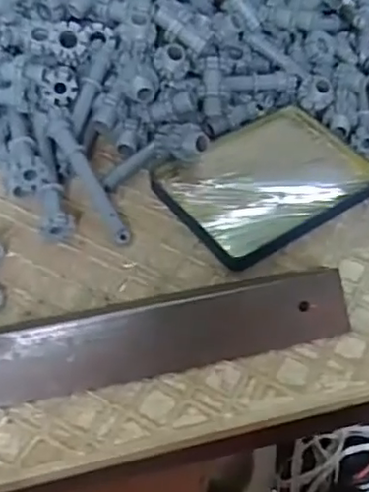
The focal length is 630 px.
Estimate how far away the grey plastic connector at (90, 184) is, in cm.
38.7
